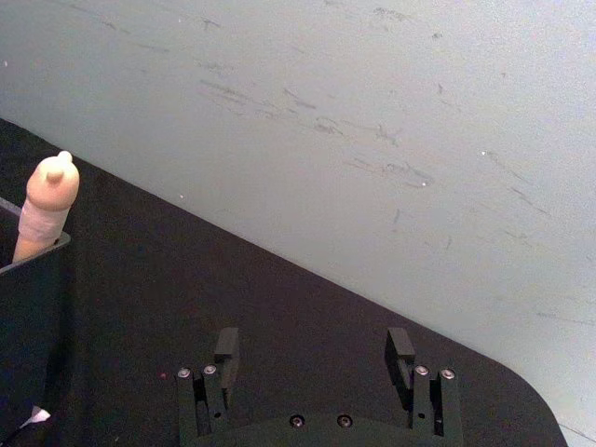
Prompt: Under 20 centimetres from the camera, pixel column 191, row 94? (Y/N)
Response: N

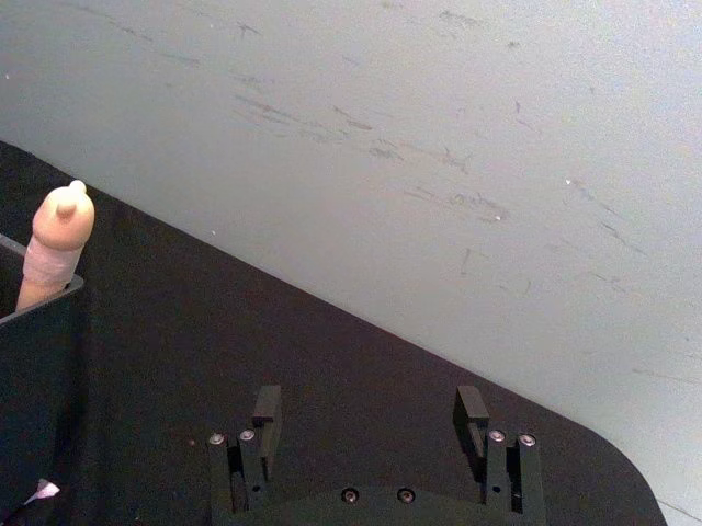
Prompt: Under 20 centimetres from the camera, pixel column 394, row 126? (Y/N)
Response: N

